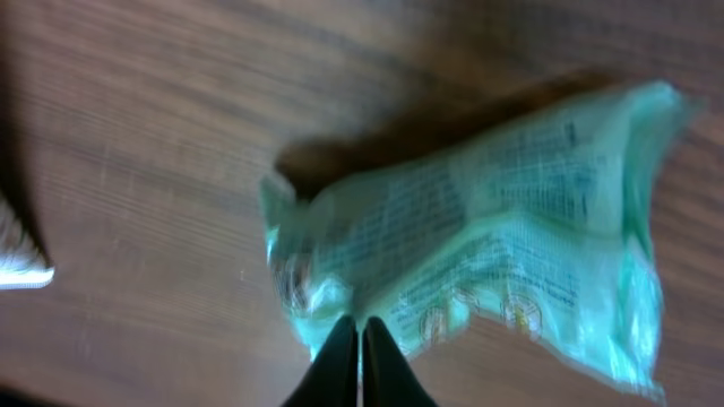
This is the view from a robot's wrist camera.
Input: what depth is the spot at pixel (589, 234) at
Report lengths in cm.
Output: 8.9 cm
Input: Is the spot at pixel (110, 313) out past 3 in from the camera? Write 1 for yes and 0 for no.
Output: 1
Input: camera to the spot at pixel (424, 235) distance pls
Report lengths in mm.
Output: 97 mm
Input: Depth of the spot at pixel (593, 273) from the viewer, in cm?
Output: 9.1 cm
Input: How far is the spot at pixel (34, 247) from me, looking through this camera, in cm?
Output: 17.5 cm
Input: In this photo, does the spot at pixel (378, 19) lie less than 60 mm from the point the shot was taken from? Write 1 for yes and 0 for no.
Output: 0
